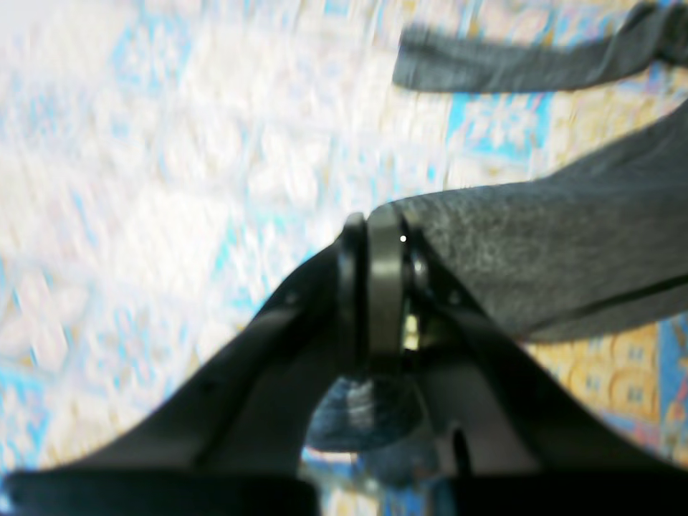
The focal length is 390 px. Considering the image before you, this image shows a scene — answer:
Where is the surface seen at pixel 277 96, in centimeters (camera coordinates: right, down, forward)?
(-6.2, -15.6, 38.5)

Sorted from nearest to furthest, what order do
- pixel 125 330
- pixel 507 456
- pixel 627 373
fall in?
pixel 507 456 < pixel 627 373 < pixel 125 330

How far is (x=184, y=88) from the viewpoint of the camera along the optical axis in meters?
0.407

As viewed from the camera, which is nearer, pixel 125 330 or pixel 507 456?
pixel 507 456

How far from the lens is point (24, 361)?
1.149 feet

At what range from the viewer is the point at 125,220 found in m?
0.376

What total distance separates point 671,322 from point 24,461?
1.654 ft

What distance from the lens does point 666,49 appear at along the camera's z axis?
32.6 centimetres

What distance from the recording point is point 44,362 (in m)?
0.347

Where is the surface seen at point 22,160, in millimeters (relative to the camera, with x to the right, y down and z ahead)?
(-317, -97, 416)

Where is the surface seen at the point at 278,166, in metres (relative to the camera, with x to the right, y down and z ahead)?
(-0.058, -0.083, 0.365)

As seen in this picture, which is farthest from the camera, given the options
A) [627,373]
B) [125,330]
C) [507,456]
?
[125,330]

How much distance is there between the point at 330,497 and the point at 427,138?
29.9 centimetres

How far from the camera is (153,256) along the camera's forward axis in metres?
0.360

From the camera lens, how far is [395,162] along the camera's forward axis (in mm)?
347

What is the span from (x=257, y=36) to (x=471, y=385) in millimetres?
435

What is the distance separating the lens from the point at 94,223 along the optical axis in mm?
380

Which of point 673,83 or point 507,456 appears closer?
point 507,456

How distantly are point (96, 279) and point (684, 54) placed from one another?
1.853 ft

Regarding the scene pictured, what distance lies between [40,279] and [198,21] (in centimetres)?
29.8

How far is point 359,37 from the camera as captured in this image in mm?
386

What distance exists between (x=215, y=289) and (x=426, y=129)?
232 millimetres

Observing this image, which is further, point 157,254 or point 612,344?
point 157,254
